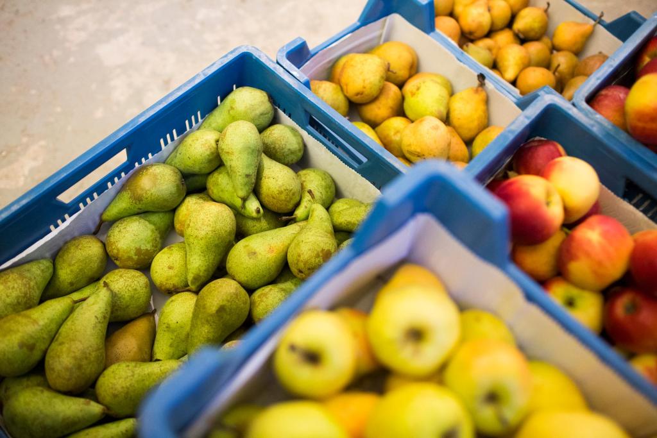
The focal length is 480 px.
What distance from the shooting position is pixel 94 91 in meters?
2.00

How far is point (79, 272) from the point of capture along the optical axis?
1106mm

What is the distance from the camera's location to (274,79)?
4.27ft

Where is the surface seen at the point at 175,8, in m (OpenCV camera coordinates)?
(-0.73, -1.01, 2.31)

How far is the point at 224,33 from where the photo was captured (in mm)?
2268

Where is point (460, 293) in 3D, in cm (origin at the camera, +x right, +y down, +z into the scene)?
(19, 11, 69)

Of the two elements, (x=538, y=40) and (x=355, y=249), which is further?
(x=538, y=40)

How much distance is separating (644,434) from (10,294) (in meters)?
1.12

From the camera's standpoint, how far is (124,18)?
2219mm

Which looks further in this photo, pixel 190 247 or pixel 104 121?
pixel 104 121

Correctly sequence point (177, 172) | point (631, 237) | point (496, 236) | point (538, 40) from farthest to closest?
point (538, 40) > point (177, 172) > point (631, 237) > point (496, 236)

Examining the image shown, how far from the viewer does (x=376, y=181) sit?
49.3 inches

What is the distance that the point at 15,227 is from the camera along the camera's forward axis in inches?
41.7

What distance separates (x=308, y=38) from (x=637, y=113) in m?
1.67

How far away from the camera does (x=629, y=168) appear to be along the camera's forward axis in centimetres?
91

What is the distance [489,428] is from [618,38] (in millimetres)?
1650

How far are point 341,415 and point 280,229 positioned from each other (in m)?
0.65

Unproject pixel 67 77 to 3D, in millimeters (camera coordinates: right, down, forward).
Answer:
(-1089, -590, 2016)

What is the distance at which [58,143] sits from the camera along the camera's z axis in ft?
6.08

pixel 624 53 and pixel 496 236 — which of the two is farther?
pixel 624 53

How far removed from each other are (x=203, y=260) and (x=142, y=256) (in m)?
0.17

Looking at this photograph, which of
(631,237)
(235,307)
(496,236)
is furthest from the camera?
(235,307)

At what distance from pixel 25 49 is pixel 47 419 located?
179 centimetres
